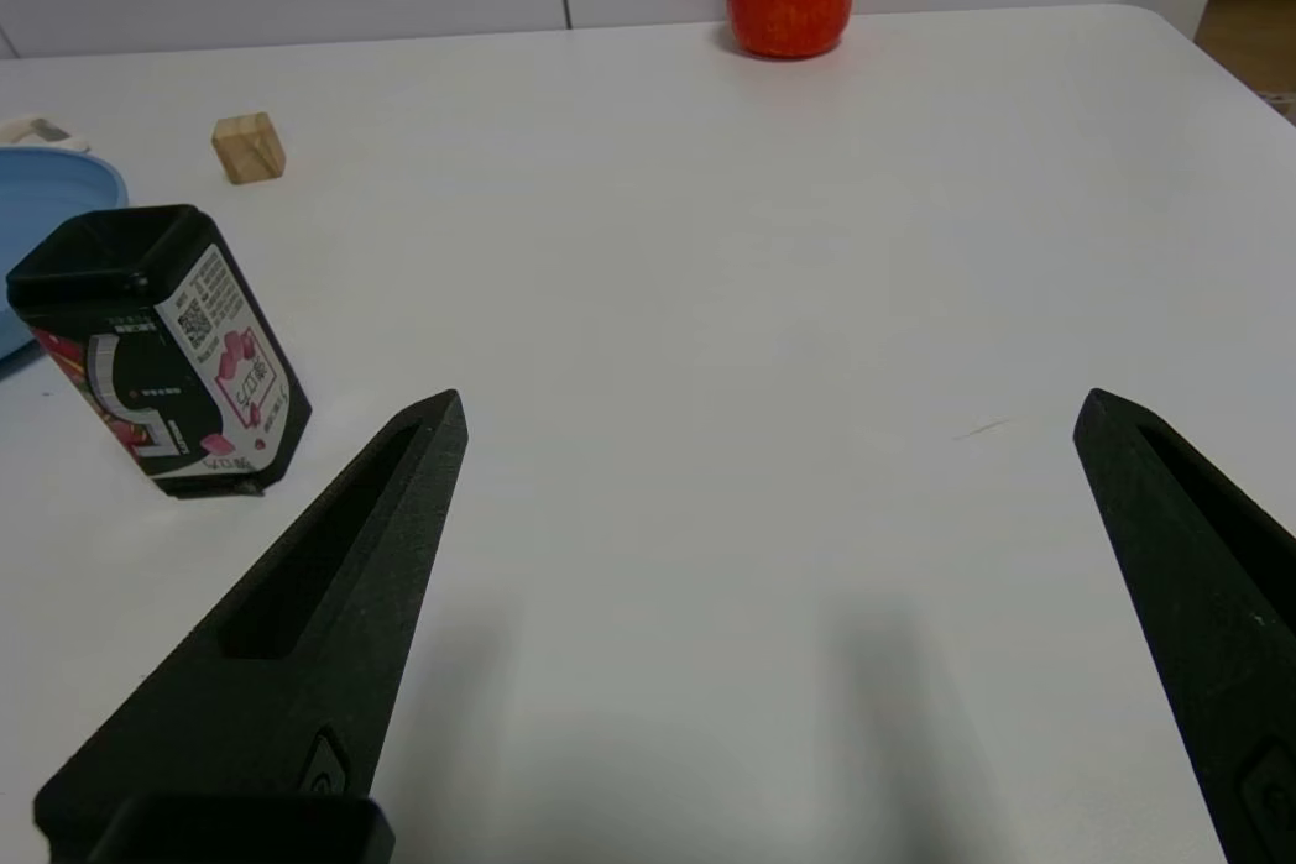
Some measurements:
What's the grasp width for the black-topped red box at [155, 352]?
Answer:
Approximately 5.5 centimetres
